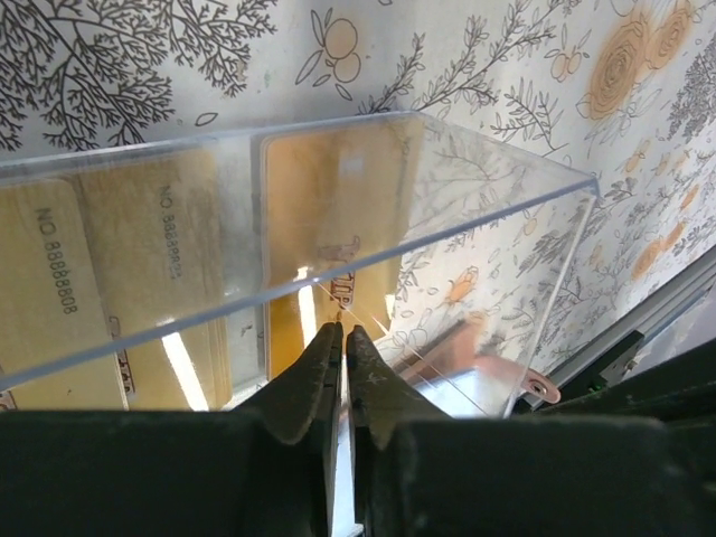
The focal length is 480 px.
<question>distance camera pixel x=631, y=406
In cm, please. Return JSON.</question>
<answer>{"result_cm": 10}</answer>
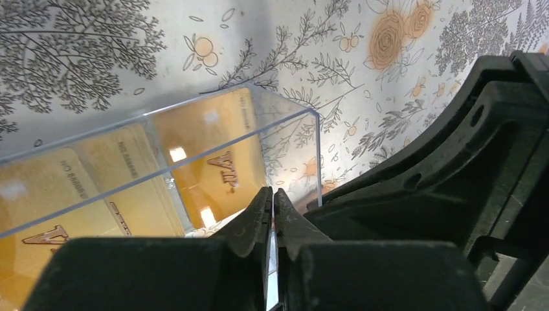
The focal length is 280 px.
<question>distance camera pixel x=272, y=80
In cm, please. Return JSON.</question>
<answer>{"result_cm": 18}</answer>
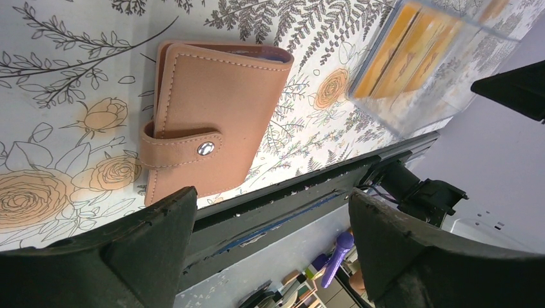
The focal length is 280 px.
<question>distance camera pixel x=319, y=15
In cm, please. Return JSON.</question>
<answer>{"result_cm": 17}</answer>
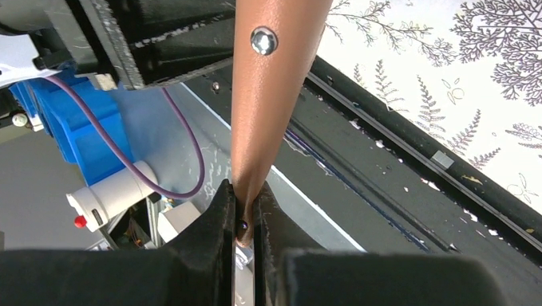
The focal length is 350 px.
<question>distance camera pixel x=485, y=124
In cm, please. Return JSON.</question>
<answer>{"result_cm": 23}</answer>
